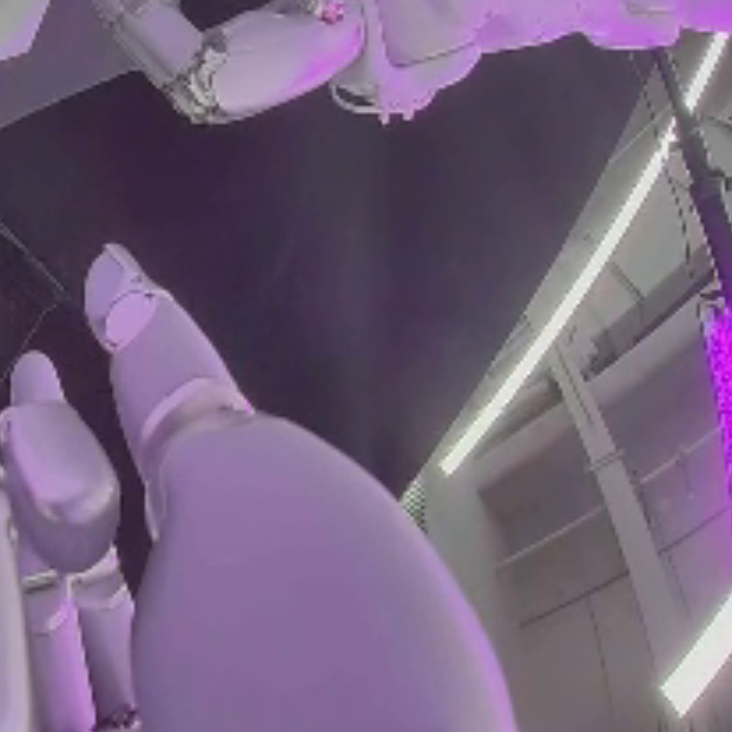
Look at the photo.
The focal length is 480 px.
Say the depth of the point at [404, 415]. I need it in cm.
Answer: 122.7 cm, roughly.
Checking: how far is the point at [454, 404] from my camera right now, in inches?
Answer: That's 49.8 in.
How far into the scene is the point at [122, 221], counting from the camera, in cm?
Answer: The point at [122, 221] sits about 76.8 cm away.
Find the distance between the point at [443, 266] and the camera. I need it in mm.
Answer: About 1077 mm.
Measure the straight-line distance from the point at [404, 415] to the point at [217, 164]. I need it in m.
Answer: My estimate is 0.673 m.
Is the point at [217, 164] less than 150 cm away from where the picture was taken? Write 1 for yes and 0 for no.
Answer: 1
